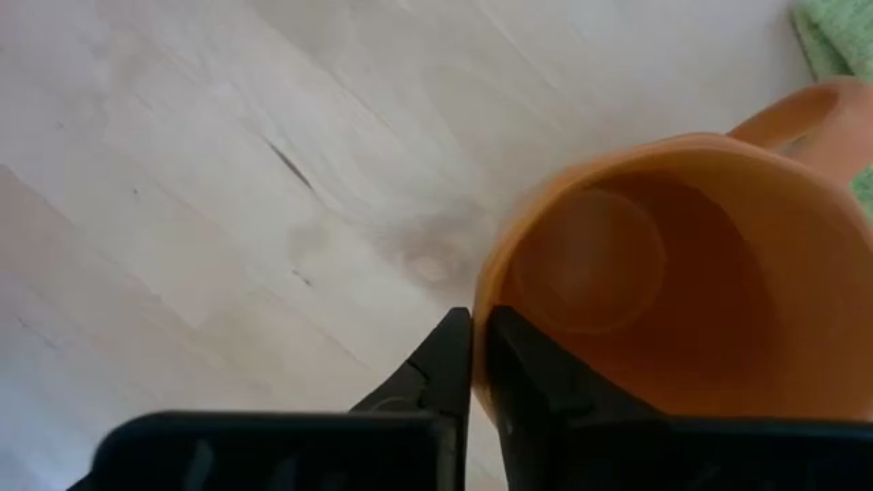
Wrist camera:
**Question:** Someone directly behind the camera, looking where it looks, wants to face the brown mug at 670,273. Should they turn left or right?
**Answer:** right

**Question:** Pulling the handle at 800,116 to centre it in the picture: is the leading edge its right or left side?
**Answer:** left

